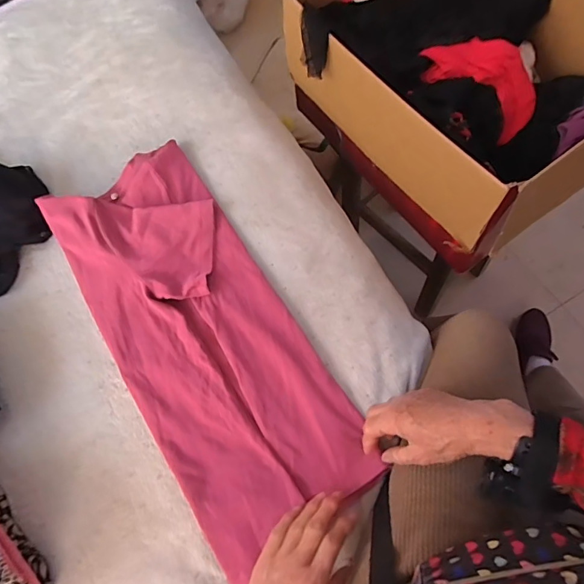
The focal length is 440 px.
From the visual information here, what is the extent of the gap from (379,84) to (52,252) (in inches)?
19.54

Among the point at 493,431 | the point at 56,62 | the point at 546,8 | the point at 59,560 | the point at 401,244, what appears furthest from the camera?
the point at 401,244

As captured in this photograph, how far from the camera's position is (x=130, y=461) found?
1.695ft

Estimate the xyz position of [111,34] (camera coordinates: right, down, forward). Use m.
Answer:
(-0.299, -0.426, 0.756)

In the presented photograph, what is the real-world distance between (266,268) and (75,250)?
25.1cm

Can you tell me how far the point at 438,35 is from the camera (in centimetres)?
64.6

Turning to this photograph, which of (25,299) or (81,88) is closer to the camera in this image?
(25,299)

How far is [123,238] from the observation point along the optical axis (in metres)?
0.592

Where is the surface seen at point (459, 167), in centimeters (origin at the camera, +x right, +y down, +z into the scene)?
(20.8, -15.2, 54.6)

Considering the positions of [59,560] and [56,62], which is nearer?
[59,560]

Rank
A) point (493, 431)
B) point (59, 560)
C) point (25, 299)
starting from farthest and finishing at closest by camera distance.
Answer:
point (25, 299)
point (59, 560)
point (493, 431)

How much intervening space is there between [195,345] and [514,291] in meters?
0.953

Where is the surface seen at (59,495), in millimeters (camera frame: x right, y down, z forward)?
(-268, 237, 508)

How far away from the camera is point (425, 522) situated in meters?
0.412

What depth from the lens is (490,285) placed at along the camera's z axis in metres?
1.179

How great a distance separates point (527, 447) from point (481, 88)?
0.481m

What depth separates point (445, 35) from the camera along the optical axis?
0.644 meters

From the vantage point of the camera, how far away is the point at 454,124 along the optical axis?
0.591 m

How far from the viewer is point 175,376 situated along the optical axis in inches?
21.35

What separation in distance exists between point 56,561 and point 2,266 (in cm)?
37.3

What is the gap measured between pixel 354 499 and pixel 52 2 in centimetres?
92.4

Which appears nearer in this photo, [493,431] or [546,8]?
[493,431]

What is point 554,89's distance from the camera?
62.7 cm
